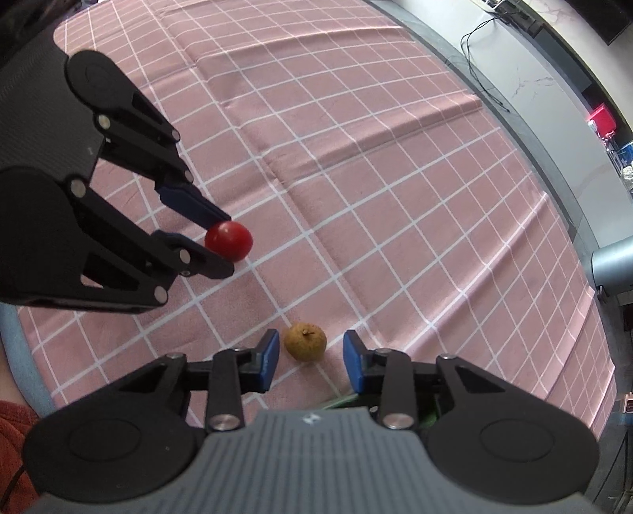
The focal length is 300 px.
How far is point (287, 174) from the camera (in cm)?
22.9
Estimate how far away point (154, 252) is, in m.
0.110
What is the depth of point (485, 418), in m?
0.053
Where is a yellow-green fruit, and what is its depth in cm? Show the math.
Pixel: (304, 339)
Edges: (304, 322), (304, 361)
Size in the image = 361 - 322 = 39 px
True size ≈ 2.5 cm
Distance = focal length · true size / size in the image = 300 · 2.5 / 39 = 19.2 cm
